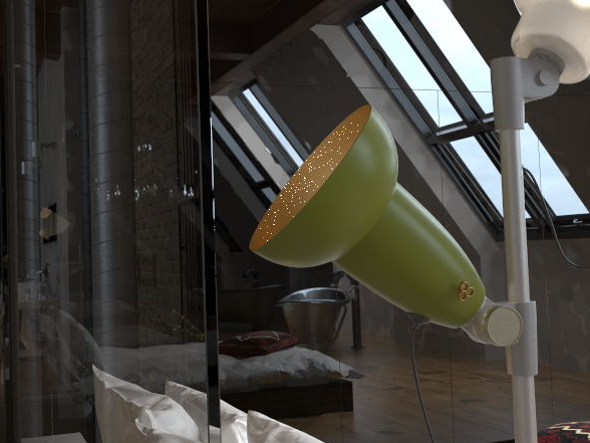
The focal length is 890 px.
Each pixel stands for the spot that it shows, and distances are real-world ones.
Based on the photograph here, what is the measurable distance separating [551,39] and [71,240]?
94cm

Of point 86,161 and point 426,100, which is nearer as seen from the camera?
point 86,161

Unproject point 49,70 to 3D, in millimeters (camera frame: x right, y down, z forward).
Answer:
(-520, -320, 1909)

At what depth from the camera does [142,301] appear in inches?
35.9

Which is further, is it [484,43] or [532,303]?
[484,43]

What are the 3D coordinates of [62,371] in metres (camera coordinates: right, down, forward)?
(-0.44, 0.29, 1.74)

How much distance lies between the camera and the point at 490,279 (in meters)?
5.02

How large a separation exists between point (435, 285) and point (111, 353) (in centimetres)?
47

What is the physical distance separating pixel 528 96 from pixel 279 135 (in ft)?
12.3

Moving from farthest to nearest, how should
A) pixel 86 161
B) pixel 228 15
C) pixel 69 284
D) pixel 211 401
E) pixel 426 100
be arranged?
pixel 426 100 → pixel 228 15 → pixel 69 284 → pixel 86 161 → pixel 211 401

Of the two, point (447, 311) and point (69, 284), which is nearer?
point (447, 311)

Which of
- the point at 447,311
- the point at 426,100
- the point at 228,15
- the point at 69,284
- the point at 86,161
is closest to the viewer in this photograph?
the point at 447,311

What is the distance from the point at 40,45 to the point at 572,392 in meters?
4.03

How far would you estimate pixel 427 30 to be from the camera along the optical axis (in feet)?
16.3

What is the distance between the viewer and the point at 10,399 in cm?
415

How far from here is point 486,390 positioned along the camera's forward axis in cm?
498

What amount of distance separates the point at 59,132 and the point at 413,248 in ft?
3.49

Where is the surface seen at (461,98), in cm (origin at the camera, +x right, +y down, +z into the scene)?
(95, -70, 501)

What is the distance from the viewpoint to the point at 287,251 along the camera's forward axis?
813mm

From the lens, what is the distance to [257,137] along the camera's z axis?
4.59 metres

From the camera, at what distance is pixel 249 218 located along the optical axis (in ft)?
15.0

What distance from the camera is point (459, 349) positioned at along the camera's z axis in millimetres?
4936

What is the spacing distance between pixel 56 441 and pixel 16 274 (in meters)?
2.20
